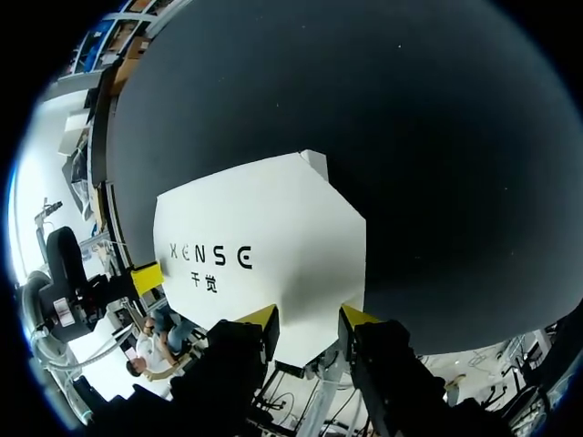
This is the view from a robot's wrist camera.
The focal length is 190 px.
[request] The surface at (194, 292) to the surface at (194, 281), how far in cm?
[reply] Approx. 2.1 cm
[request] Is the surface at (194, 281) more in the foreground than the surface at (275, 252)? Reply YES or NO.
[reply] NO
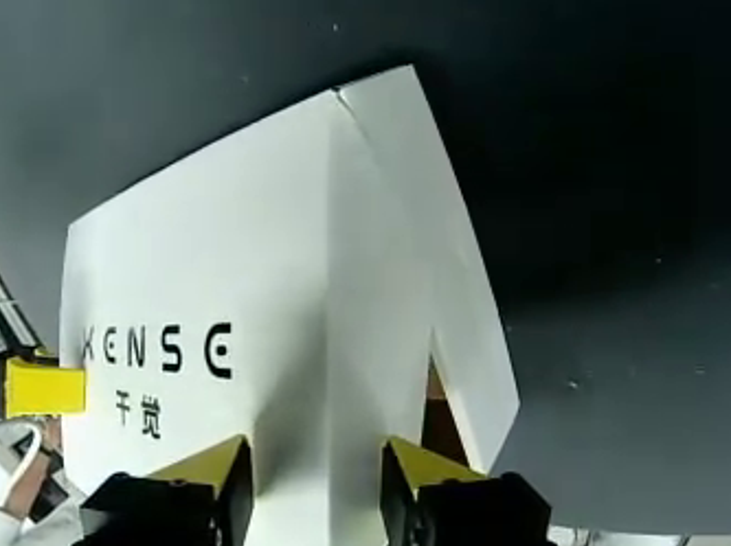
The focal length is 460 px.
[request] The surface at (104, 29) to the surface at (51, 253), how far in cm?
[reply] Approx. 26.7 cm
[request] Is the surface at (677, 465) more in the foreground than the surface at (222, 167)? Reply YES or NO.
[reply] NO
